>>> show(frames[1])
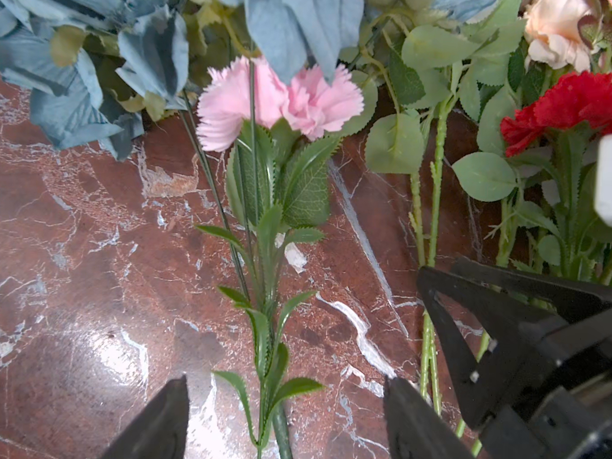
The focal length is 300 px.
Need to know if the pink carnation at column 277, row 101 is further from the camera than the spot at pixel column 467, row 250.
No

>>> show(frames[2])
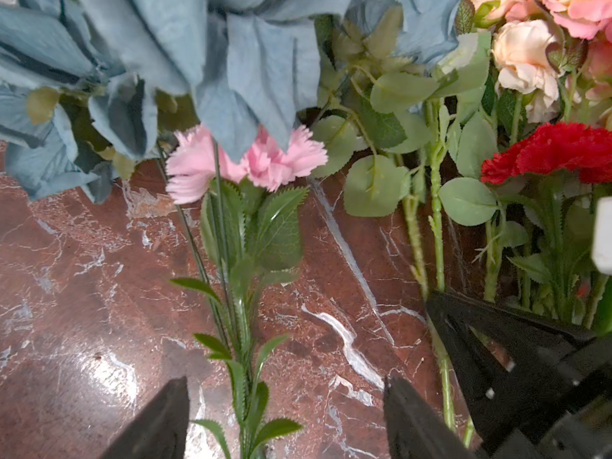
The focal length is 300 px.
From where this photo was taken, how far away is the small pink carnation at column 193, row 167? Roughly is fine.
13 cm

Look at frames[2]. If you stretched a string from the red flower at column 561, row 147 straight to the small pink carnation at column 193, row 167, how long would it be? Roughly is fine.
21 cm

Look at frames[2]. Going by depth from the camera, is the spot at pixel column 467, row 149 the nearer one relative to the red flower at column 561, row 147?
No

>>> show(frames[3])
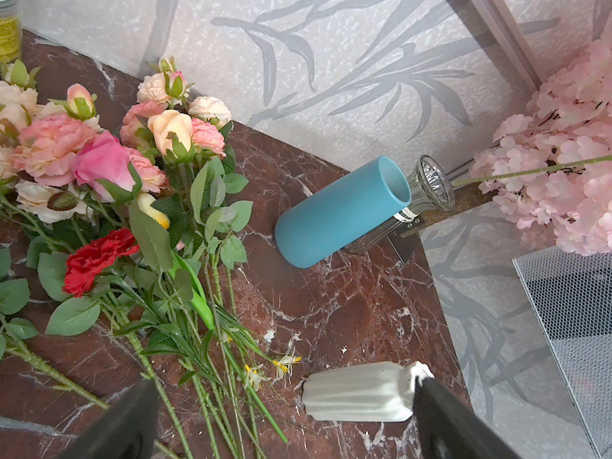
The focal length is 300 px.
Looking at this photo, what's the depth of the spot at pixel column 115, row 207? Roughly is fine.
29 cm

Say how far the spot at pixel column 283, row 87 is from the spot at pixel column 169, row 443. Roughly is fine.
53 cm

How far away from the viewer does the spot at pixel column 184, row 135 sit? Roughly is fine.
34 cm

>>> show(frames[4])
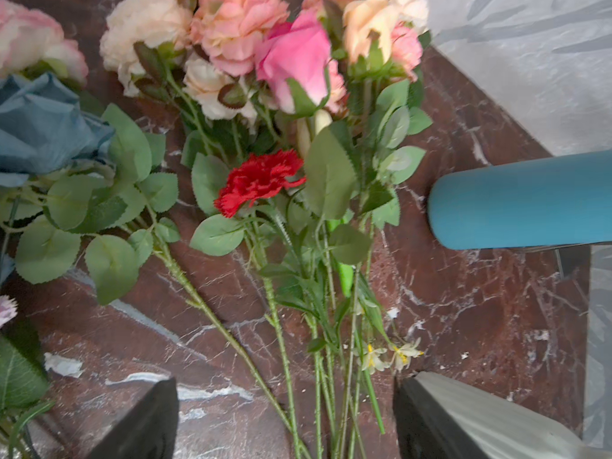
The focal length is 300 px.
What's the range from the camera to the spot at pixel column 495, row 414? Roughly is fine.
31 cm

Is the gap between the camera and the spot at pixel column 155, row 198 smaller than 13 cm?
No

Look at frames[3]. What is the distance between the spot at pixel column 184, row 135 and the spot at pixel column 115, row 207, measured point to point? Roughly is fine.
11 cm

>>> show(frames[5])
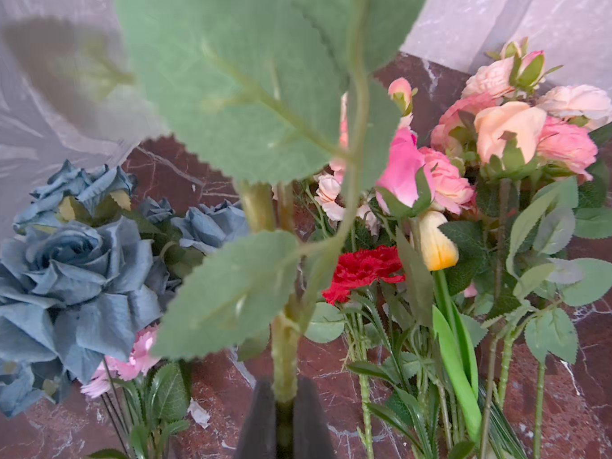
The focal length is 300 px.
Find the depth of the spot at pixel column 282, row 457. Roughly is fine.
7 cm

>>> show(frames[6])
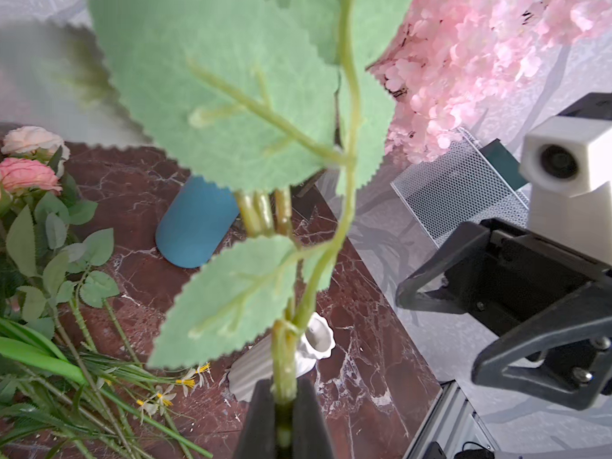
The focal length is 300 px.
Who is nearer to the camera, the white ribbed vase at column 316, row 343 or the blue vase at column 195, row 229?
The white ribbed vase

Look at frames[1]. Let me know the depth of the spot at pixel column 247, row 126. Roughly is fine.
13 cm

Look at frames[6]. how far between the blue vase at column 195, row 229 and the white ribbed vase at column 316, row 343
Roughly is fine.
23 cm

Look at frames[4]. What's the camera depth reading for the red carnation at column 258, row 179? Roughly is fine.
21 cm

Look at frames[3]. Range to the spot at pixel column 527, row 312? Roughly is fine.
76 cm

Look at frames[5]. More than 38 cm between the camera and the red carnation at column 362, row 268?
No

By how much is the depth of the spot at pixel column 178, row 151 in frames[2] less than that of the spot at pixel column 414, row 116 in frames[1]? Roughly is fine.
8 cm

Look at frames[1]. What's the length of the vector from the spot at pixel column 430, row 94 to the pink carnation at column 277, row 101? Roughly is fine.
12 cm

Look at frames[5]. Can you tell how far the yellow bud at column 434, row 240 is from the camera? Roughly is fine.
24 cm

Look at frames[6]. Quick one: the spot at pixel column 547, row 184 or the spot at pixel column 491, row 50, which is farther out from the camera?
The spot at pixel column 491, row 50

